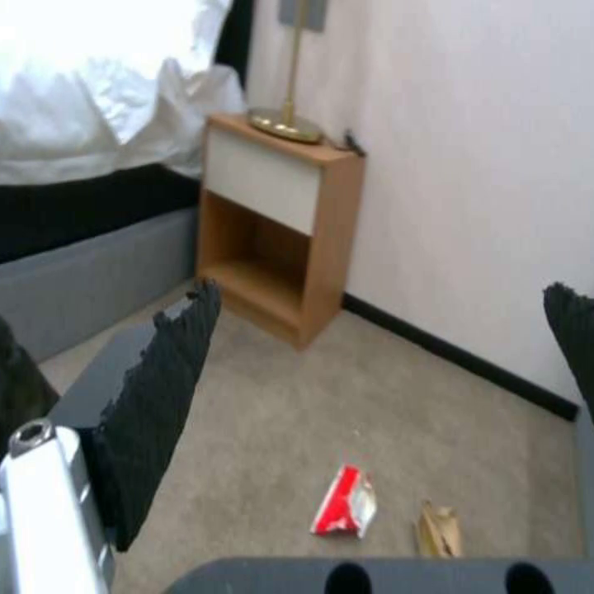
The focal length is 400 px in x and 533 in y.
1. Wider than 0.3 m? I mean the red-white packet. Reply YES or NO.
NO.
2. From where this photo was taken, how far away is the brown paper bag, in meters? Answer in a sentence.
The brown paper bag sits about 0.773 m away.
3. i need the depth for the red-white packet
Answer in meters. Tell me briefly.
About 0.811 m.
4. how far apart the red-white packet and the brown paper bag
Answer in meters. Tell me briefly.
Somewhere around 0.190 m.
